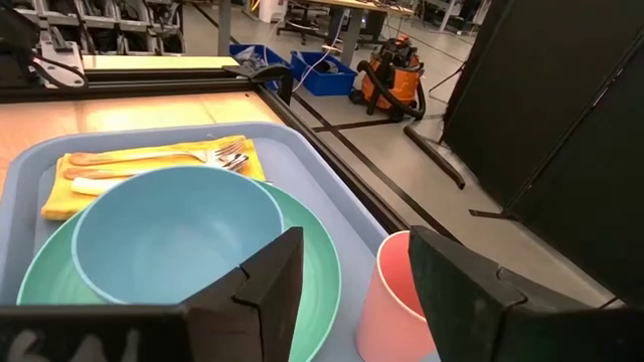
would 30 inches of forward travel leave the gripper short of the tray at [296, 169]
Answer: no
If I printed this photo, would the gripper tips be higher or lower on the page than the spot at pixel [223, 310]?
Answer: higher
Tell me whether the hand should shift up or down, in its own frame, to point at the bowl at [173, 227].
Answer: down
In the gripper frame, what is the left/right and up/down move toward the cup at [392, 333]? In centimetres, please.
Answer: right: 3.8 centimetres; down: 12.4 centimetres
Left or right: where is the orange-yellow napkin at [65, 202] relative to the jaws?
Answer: left
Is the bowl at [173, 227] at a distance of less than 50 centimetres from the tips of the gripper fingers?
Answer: yes
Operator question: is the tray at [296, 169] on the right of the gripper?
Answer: no
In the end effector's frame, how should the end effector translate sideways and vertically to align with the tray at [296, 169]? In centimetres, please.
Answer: left: 5.2 centimetres; down: 9.6 centimetres
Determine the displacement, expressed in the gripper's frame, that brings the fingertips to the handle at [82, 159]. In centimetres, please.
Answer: left: 29.5 centimetres; down: 5.1 centimetres; forward: 26.7 centimetres
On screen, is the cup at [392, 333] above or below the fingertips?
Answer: below
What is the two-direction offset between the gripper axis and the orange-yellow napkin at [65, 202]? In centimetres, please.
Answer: left: 27.0 centimetres; down: 7.6 centimetres
